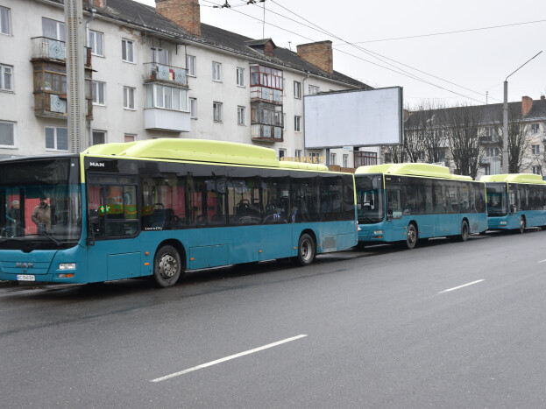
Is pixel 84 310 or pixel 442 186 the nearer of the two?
pixel 84 310

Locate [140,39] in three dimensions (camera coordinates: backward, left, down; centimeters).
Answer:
(-3720, 768, -957)

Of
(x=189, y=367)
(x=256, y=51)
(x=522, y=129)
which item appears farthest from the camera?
(x=522, y=129)

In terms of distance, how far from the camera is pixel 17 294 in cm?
1264

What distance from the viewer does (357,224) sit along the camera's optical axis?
2076 centimetres

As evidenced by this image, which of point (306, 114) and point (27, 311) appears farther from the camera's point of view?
point (306, 114)

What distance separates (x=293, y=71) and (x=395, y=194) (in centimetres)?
3124

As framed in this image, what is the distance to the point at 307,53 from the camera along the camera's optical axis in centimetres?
5985

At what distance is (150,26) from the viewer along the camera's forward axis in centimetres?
3738

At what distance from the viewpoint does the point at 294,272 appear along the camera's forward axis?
1603 cm

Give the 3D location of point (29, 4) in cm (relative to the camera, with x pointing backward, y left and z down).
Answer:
(-3070, 1166, -956)

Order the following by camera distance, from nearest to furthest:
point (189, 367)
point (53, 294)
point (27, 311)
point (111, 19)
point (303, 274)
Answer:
point (189, 367), point (27, 311), point (53, 294), point (303, 274), point (111, 19)

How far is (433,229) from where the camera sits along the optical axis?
25.8m

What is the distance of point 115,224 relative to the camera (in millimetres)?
12011

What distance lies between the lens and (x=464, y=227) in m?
28.8

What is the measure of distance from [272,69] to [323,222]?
3188 cm

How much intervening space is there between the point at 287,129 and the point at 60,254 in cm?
4162

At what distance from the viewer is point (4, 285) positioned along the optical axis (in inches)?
549

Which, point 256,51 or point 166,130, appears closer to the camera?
point 166,130

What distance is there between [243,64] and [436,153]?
84.1 ft

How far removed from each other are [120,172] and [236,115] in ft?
110

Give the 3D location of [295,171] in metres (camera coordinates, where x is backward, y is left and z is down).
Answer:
(-17.64, -0.63, -0.92)

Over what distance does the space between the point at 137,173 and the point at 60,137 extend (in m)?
21.4
